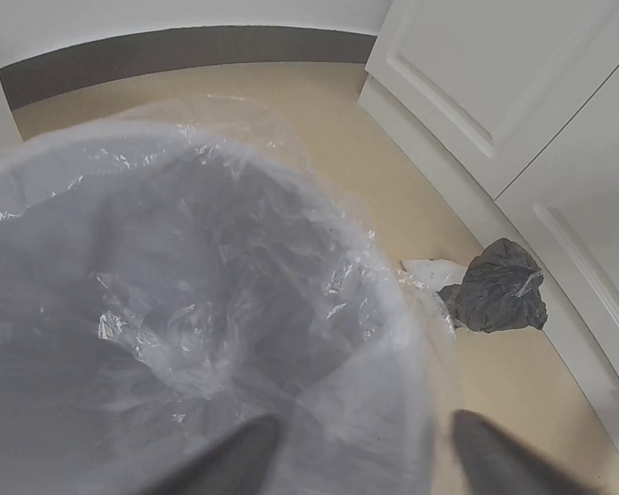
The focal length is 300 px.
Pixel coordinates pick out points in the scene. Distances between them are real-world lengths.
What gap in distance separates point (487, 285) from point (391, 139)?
428mm

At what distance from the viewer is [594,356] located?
33.3 cm

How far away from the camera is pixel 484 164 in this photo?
423 mm

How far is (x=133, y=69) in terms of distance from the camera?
0.538 metres

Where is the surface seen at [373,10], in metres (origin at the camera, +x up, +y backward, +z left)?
(0.643, -0.667, -0.146)

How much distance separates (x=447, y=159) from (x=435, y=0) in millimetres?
285

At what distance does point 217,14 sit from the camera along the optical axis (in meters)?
0.534

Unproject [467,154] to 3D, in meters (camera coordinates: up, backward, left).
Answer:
(0.162, -0.446, -0.261)

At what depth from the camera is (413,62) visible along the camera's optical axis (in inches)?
18.73

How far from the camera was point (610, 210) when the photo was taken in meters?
0.268

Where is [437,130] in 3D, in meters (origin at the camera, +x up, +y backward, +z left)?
(0.215, -0.483, -0.223)

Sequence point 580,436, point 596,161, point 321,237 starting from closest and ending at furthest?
point 321,237 → point 596,161 → point 580,436

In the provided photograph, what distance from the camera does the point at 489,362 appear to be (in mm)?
363

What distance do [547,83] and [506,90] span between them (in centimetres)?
6.6

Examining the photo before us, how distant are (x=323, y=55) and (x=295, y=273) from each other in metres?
0.791

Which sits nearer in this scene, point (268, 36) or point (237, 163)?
point (237, 163)

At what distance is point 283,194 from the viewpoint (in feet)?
0.476

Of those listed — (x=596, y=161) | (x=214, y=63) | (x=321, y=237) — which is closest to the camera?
(x=321, y=237)

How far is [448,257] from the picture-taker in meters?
0.457

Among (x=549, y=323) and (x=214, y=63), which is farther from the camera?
(x=214, y=63)

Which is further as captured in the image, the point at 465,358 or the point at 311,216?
the point at 465,358

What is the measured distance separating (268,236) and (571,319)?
50.4cm

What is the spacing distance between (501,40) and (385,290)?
45.5cm
